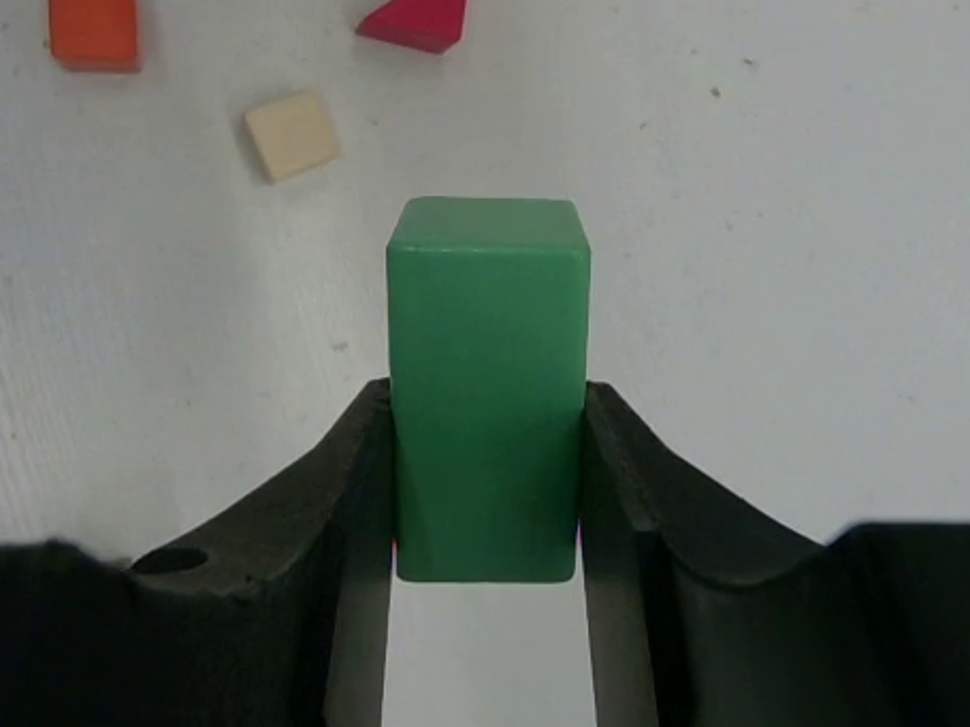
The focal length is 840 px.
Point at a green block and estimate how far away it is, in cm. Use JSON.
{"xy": [489, 273], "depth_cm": 11.8}
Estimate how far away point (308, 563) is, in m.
0.072
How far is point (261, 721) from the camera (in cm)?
6.3
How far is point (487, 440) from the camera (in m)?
0.127
